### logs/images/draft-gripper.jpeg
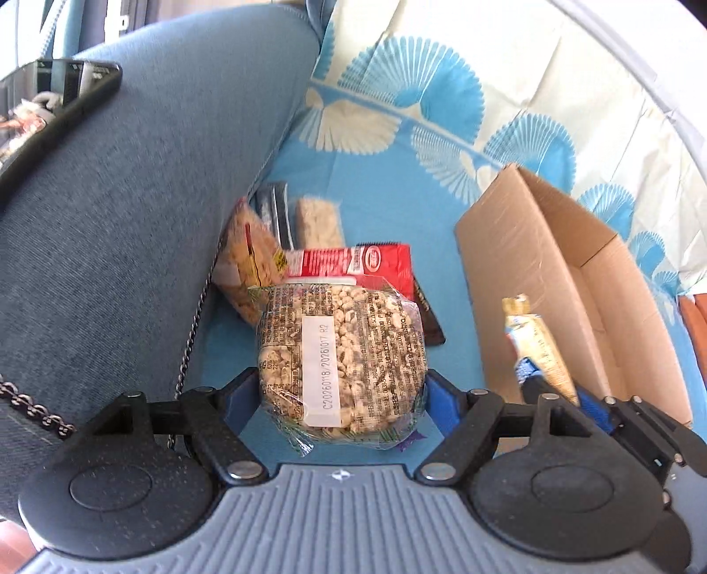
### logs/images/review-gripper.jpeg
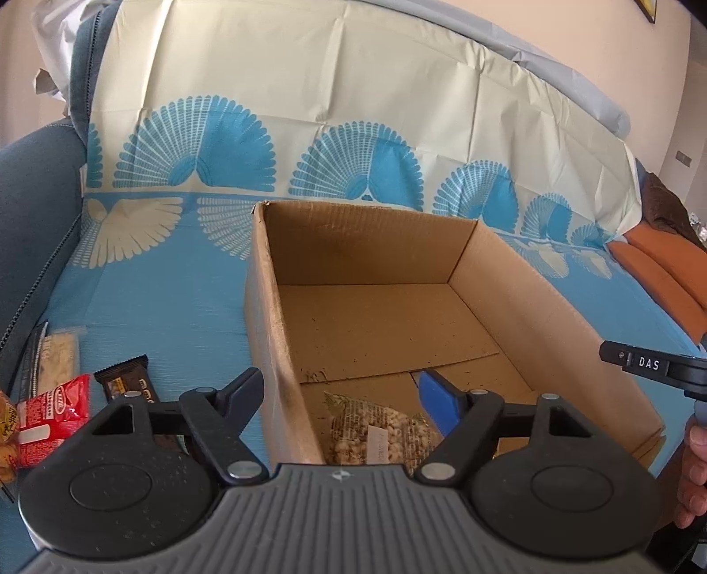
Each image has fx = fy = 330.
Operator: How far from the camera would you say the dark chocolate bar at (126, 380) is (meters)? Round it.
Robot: 0.23
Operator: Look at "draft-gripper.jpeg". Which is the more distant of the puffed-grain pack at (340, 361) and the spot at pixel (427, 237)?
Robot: spot at pixel (427, 237)
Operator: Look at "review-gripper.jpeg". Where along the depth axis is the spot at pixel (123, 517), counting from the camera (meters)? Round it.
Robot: 0.04
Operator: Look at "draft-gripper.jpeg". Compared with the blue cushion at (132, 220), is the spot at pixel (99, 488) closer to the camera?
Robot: yes
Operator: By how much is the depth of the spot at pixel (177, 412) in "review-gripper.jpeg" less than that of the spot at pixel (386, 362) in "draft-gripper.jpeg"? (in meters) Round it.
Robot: 0.05
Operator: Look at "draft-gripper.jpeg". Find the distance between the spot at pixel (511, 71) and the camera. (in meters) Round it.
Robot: 0.45
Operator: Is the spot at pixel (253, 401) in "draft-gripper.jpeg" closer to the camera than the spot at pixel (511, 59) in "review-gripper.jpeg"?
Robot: yes
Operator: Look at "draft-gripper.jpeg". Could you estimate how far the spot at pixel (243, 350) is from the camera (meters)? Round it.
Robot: 0.24
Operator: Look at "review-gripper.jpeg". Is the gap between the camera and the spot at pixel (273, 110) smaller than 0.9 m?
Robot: yes
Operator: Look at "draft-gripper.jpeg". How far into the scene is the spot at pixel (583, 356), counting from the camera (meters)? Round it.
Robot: 0.21
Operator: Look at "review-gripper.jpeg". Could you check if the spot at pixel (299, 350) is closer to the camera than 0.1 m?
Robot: no
